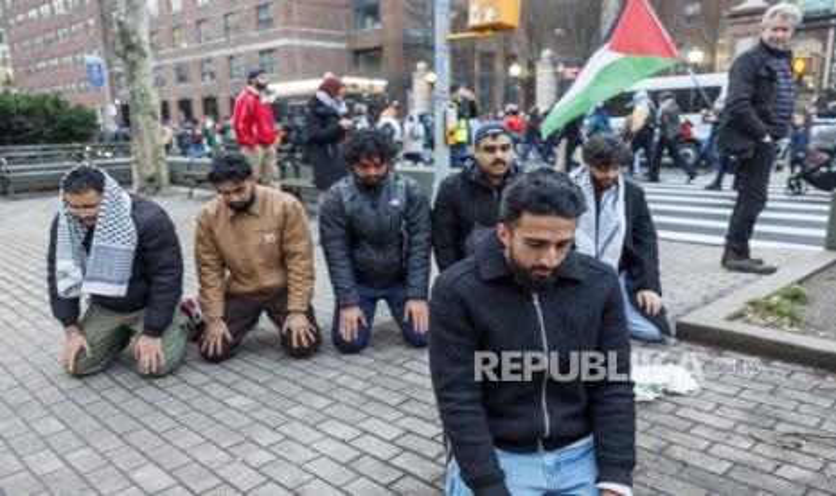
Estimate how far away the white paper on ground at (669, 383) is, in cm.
376.0
